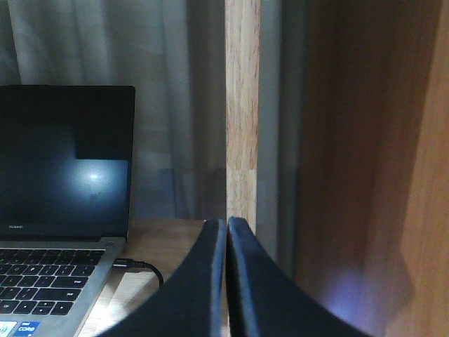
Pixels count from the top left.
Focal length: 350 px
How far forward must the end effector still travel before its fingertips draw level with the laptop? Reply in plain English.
37 cm from the fingertips.
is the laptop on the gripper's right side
No
